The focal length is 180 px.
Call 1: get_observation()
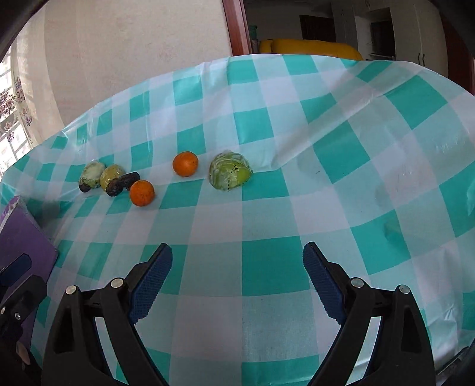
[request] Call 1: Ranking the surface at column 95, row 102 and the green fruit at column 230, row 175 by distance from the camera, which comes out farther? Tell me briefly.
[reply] Probably the surface at column 95, row 102.
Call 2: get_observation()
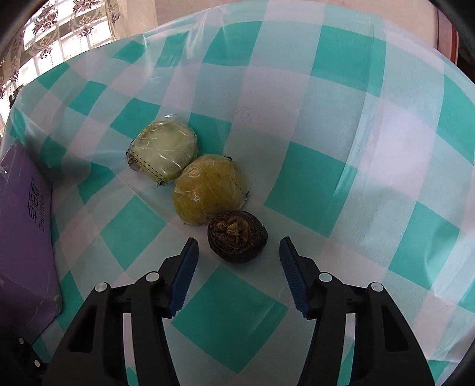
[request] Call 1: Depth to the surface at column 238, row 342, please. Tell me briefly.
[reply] 11 cm, roughly.
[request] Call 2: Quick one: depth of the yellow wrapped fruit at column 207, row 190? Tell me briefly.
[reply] Looks like 13 cm.
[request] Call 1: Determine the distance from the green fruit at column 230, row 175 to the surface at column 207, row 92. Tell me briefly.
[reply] Close to 19 cm.
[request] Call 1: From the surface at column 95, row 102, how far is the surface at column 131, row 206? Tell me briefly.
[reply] 91 cm
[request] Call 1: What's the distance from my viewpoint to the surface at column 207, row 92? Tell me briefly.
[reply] 30 cm.
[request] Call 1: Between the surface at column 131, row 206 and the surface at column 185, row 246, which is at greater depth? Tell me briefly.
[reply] That's the surface at column 131, row 206.
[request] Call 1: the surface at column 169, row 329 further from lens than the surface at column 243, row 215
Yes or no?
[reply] no
